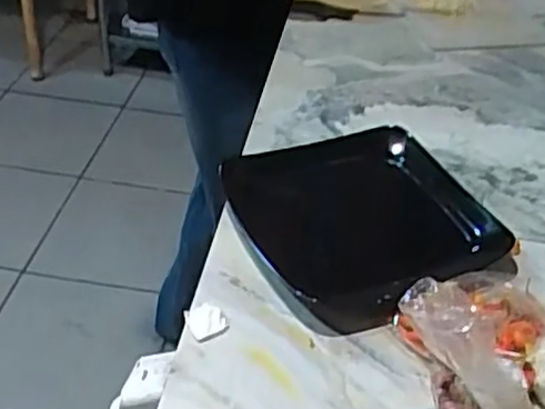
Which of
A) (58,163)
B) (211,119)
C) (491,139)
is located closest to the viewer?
(491,139)

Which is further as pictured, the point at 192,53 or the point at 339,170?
the point at 192,53

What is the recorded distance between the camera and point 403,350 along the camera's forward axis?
0.60 metres

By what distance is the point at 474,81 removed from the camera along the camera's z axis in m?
0.96

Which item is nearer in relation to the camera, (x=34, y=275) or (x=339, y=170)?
(x=339, y=170)

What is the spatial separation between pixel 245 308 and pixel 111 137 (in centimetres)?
179.1

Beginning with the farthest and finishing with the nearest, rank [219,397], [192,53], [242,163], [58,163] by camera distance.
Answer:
[58,163] > [192,53] > [242,163] > [219,397]

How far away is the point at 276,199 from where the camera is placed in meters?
0.74

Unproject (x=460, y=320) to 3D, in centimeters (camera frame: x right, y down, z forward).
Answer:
(11.3, 7.0, 45.1)

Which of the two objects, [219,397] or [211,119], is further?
[211,119]

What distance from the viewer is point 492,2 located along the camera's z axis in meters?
1.10

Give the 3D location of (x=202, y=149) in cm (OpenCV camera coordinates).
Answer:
(-13.9, -10.9, 149.7)

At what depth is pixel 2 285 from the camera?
1854 mm

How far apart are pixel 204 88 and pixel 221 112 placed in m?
0.06

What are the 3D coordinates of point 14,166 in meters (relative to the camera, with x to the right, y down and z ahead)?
(-0.752, -0.112, 2.206)

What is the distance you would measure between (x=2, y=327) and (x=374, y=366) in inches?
53.46

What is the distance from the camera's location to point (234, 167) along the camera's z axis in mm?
739

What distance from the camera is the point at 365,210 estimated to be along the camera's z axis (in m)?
0.73

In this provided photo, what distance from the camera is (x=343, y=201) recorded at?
73.9cm

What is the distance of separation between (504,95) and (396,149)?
9.53 inches

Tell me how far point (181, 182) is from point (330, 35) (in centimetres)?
121.1

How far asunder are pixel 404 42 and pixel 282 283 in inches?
19.89

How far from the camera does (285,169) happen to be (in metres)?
0.76
